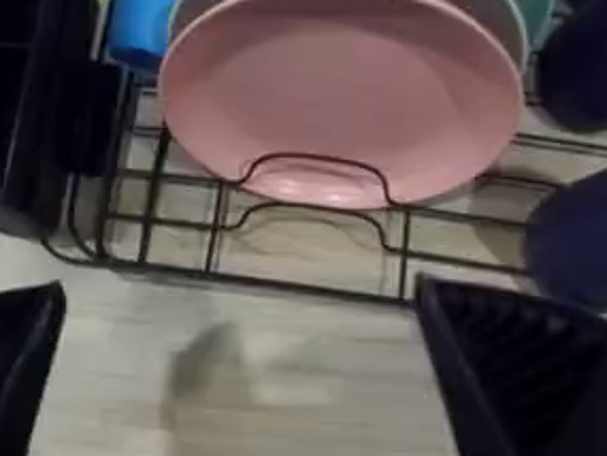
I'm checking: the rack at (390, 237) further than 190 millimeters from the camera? yep
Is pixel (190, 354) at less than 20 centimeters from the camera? nope
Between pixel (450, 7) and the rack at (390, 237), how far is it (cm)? about 17.3 centimeters
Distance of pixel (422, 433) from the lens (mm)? about 442 millimeters
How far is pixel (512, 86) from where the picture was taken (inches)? about 14.2 inches
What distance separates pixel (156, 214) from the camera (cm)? about 45.7 centimeters
